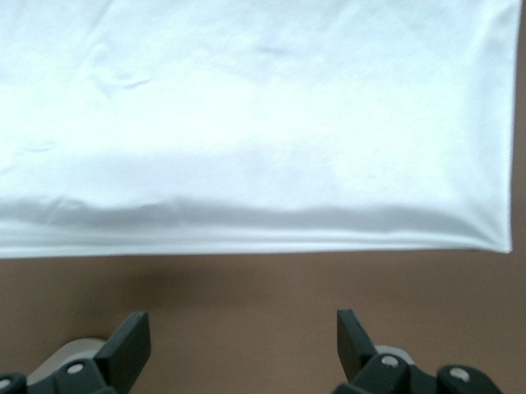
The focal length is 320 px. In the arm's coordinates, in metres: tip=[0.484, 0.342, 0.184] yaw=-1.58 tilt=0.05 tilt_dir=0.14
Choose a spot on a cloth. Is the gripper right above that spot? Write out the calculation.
Cloth: pixel (179, 126)
Where the gripper would land: (254, 243)
Error right in the picture: about -0.076 m
Error up in the picture: about 0.123 m
Picture right, in the arm's axes = (cos(yaw), sin(yaw)) = (cos(-1.58), sin(-1.58)) = (-0.009, -1.000)
Picture up, in the arm's axes = (-sin(yaw), cos(yaw)) = (1.000, -0.009)
Move = error right * picture right + error up * picture up = -0.076 * (-0.009, -1.000) + 0.123 * (1.000, -0.009) = (0.124, 0.075) m
Goal = tip + move = (0.484, 0.342) + (0.124, 0.075) = (0.608, 0.417) m
Length of the move = sqrt(0.124^2 + 0.075^2) = 0.145 m
Lined up (within 0.02 m)? 0.145 >= 0.02, so no
